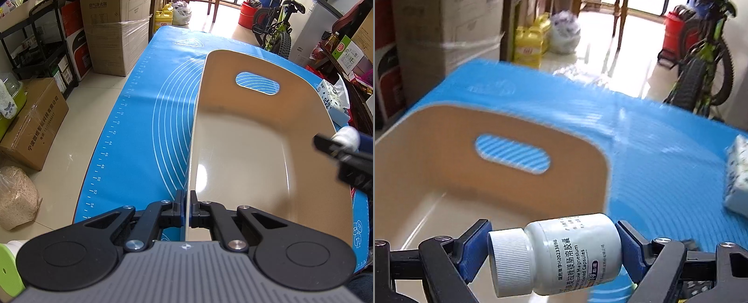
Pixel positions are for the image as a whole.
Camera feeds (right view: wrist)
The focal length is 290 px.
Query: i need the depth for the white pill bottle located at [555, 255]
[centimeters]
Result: Around 11.0 cm
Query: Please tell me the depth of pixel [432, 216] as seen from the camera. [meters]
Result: Around 0.309 m
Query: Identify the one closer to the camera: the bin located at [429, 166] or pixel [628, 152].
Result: The bin located at [429, 166]
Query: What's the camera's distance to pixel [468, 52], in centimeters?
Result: Around 102.1 cm
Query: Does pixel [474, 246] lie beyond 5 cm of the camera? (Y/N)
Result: Y
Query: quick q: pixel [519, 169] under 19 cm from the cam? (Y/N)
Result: N
